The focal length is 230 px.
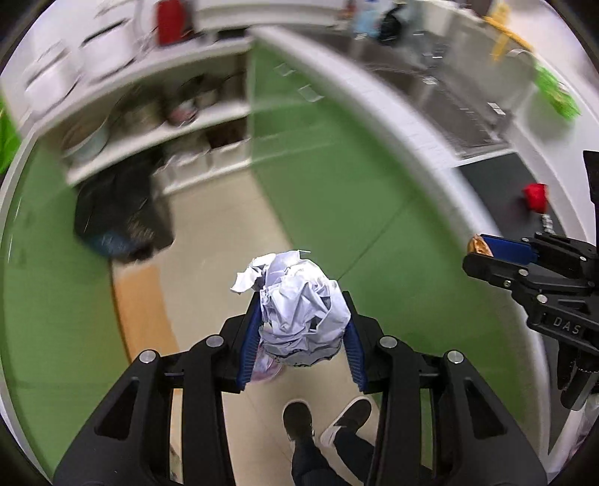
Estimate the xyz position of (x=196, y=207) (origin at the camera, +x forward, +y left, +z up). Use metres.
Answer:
(1.134, 0.548, 0.186)

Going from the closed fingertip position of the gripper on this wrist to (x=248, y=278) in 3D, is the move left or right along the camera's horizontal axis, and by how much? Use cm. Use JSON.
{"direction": "left", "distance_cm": 2.3}

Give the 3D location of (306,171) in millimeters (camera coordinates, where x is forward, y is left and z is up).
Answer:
(635, -22, 202)

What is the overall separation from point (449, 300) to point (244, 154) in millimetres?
1140

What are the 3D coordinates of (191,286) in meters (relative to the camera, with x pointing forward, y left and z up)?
(0.948, 0.489, -0.204)

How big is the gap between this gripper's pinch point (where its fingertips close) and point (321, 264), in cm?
69.2

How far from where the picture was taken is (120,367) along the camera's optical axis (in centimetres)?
61.9

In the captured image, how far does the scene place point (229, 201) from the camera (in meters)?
1.171

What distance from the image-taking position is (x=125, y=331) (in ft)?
2.600

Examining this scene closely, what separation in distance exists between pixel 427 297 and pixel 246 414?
84.7 cm

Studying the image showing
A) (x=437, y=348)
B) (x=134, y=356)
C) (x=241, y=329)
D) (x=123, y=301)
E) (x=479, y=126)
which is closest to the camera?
(x=241, y=329)

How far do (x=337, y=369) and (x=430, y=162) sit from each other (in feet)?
2.914

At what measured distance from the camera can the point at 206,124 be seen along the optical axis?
85.0 centimetres

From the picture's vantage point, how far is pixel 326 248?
71.7 centimetres

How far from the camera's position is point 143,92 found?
0.701 metres

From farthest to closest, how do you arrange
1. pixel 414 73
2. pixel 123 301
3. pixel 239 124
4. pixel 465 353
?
pixel 239 124
pixel 123 301
pixel 414 73
pixel 465 353

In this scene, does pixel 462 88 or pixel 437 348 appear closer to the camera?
pixel 437 348

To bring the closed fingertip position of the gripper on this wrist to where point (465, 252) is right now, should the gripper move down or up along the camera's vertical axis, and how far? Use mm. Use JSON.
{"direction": "up", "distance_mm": 21}

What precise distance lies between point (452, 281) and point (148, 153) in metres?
1.279

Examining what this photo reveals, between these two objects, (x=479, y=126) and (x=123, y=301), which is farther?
(x=123, y=301)

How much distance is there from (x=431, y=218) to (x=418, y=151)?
0.098 metres

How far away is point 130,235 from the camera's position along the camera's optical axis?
30.83 inches

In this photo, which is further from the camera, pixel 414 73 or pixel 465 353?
pixel 414 73

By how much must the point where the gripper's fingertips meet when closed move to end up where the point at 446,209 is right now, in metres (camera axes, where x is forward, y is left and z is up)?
(0.122, -0.193, 0.077)

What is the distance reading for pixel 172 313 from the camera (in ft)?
2.889

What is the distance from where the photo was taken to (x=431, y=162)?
0.853ft

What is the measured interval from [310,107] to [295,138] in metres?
0.157
